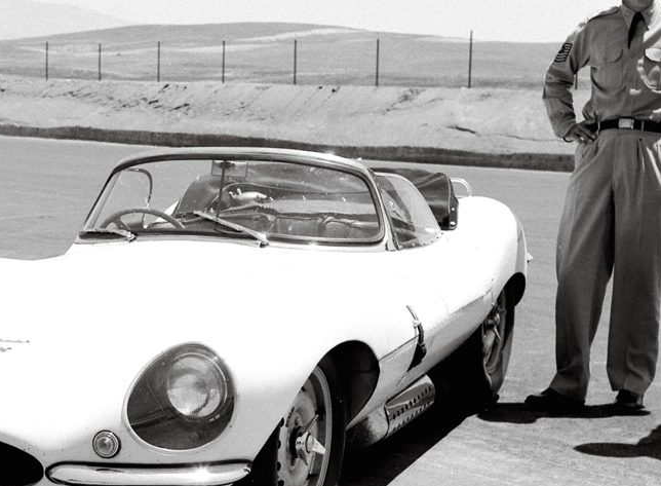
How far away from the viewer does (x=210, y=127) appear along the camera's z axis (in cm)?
3254

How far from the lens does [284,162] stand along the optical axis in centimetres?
520

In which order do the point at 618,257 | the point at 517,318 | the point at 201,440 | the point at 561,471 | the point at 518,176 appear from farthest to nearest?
the point at 518,176 → the point at 517,318 → the point at 618,257 → the point at 561,471 → the point at 201,440

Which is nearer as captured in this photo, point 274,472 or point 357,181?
point 274,472

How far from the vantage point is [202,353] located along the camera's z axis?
345 cm

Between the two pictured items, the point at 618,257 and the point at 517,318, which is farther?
the point at 517,318

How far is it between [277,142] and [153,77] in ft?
126

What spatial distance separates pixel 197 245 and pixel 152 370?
1298 millimetres

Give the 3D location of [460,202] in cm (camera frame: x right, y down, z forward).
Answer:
(64, -20, 643)

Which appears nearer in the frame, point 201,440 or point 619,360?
point 201,440

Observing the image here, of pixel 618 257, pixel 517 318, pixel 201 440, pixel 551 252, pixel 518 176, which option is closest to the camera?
pixel 201 440

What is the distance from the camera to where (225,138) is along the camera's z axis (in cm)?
2910

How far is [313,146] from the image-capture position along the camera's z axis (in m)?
26.9

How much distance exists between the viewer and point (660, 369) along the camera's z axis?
6.84 metres

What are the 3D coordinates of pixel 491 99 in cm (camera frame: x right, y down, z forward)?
(388, -348, 3142)

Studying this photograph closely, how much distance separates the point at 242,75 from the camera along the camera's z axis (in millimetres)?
61902

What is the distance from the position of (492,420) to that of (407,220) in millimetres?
1023

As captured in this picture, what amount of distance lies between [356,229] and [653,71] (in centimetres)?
175

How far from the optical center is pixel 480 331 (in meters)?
5.76

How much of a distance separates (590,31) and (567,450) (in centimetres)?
204

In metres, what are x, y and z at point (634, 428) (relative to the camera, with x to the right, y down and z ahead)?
(1.31, 0.80, 5.62)

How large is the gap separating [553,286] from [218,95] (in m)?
28.3

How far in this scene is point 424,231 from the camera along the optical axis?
5.49 metres
